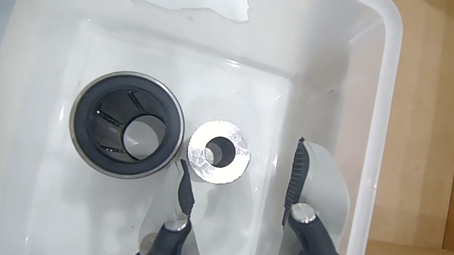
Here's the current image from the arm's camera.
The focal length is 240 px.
> Is the width of the black cylindrical bearing near (120, 101) small enough for fingers that open to 10 centimeters? (Y/N)
Y.
> Which way does the black cylindrical bearing near (120, 101) need to move, left or right, to be horizontally centred in the photo?
Right.
